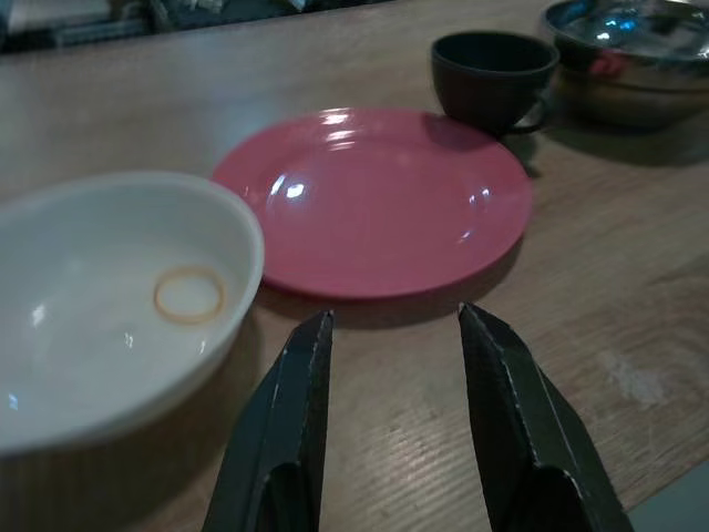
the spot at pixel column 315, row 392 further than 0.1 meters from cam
no
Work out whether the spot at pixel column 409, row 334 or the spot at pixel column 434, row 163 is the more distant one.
As for the spot at pixel column 409, row 334 and the spot at pixel column 434, row 163, the farther away is the spot at pixel column 434, row 163.
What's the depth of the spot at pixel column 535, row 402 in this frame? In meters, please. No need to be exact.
The spot at pixel column 535, row 402 has a depth from the camera of 0.07 meters.
